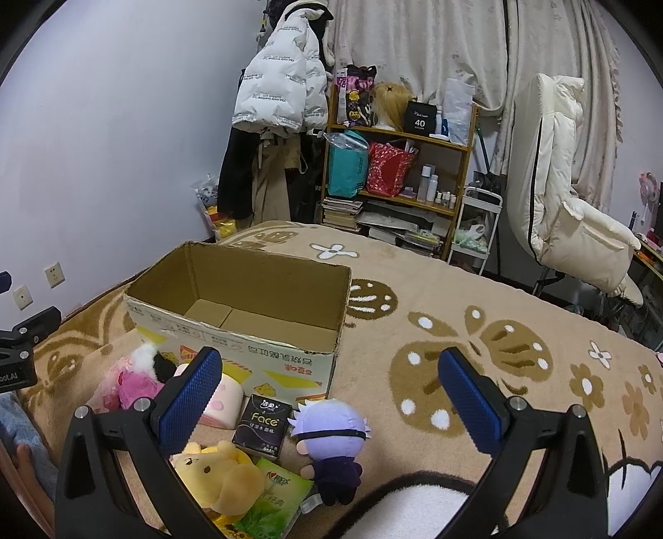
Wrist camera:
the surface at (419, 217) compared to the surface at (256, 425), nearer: the surface at (256, 425)
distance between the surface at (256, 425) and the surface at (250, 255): 0.212 m
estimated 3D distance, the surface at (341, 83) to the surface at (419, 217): 0.776 m
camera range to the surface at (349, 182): 1.172 m
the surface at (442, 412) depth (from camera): 0.257 m
